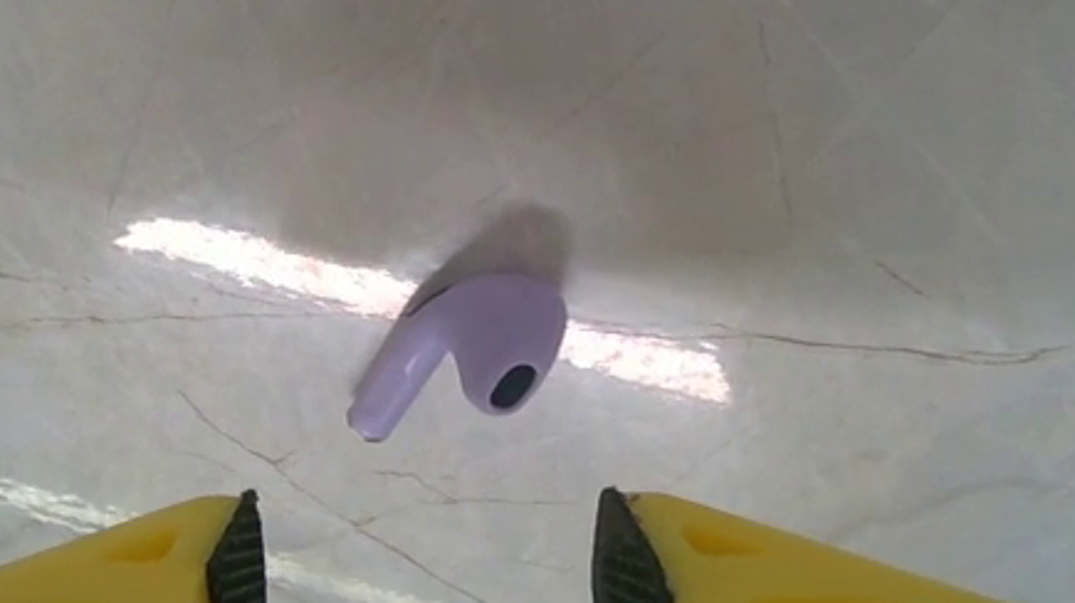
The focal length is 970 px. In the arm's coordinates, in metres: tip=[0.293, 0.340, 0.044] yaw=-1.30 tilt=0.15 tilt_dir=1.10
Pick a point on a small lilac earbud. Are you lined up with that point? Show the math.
Small lilac earbud: pixel (497, 322)
Where the gripper would land: (449, 389)
Error right in the picture: about 0.006 m
Error up in the picture: about 0.010 m
Picture right, in the arm's axes = (cos(yaw), sin(yaw)) = (cos(-1.30), sin(-1.30)) = (0.267, -0.964)
Picture up, in the arm's axes = (-sin(yaw), cos(yaw)) = (0.964, 0.267)
Move = error right * picture right + error up * picture up = 0.006 * (0.267, -0.964) + 0.010 * (0.964, 0.267) = (0.011, -0.003) m
New position = tip + move = (0.293, 0.340) + (0.011, -0.003) = (0.304, 0.337) m
Distance to move = sqrt(0.011^2 + (-0.003)^2) = 0.011 m
Lined up (within 0.02 m)? 0.011 < 0.02, so yes
